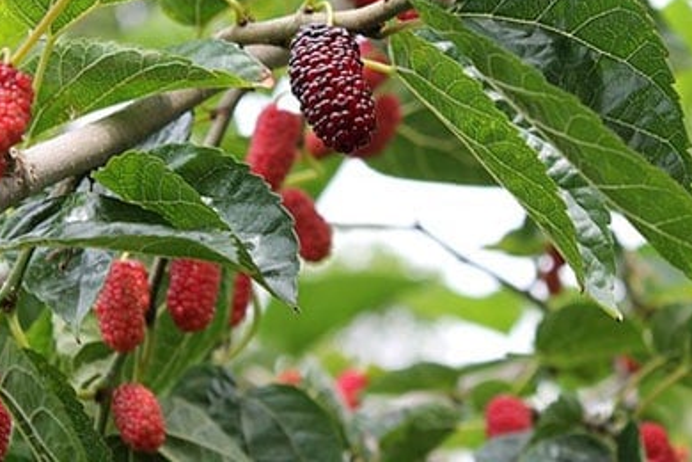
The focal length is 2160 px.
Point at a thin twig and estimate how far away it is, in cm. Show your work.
Position in the image: (453, 254)
Edges: (334, 224), (547, 306)
Apparent size = sqrt((547 - 334)^2 + (306 - 224)^2) = 228 px
Physical size ≈ 6.8 cm
Depth = focal length * physical size / apparent size = 2160 * 6.8 / 228 = 64.4 cm
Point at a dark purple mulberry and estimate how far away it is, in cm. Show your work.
Position in the image: (332, 86)
Edges: (311, 23), (353, 148)
Apparent size = sqrt((353 - 311)^2 + (148 - 23)^2) = 132 px
Physical size ≈ 2.5 cm
Depth = focal length * physical size / apparent size = 2160 * 2.5 / 132 = 40.9 cm
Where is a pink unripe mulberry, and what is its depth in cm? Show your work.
Position in the image: (125, 304)
Edges: (119, 352), (128, 260)
Apparent size = sqrt((128 - 119)^2 + (352 - 260)^2) = 92 px
Physical size ≈ 2.0 cm
Depth = focal length * physical size / apparent size = 2160 * 2.0 / 92 = 47.0 cm
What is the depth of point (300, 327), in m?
0.83
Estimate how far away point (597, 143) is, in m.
0.40
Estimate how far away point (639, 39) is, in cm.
42.0
